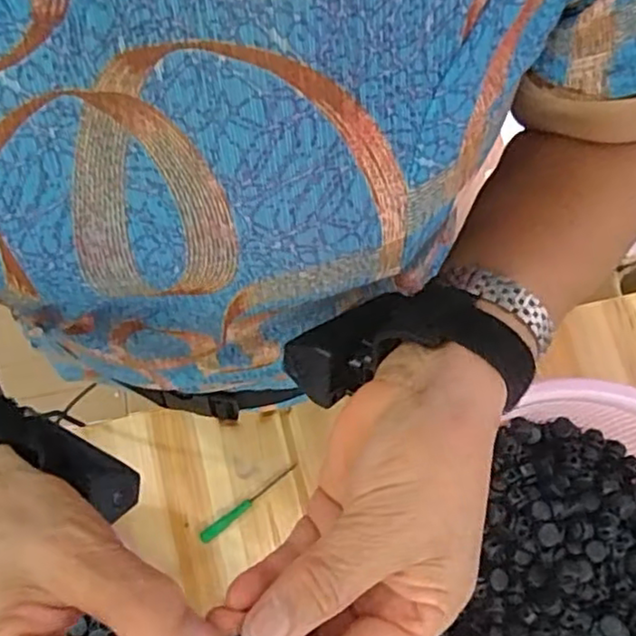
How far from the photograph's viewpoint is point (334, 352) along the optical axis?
295 millimetres

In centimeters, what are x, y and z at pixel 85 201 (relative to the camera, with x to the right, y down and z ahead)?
(-8.0, -4.0, 22.4)

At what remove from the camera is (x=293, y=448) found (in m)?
0.565

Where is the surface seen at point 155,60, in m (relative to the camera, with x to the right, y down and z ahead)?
(-0.046, -0.073, 0.186)

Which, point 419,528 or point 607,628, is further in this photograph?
point 607,628

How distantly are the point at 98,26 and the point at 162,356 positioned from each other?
20.7 centimetres

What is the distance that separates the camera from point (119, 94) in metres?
0.194

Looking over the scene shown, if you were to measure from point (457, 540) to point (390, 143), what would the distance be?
0.139 m

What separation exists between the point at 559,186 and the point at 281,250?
6.02 inches

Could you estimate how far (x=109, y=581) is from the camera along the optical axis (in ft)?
0.694

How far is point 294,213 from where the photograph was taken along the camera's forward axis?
225mm

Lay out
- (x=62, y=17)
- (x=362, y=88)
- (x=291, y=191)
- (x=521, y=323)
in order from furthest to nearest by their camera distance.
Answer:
(x=521, y=323), (x=291, y=191), (x=362, y=88), (x=62, y=17)

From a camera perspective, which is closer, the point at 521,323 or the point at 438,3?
the point at 438,3

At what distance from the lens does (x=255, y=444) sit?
1.849 feet

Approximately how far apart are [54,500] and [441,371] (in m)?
0.147

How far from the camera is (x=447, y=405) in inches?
9.45

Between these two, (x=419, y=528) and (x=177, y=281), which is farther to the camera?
(x=177, y=281)

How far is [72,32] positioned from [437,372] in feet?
0.549

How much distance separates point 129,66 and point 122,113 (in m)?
0.016

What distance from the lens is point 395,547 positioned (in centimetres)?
22.1

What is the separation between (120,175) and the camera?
0.216m

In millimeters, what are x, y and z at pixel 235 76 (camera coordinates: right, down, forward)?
(-24, -70, 189)

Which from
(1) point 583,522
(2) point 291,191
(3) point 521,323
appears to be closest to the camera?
(2) point 291,191
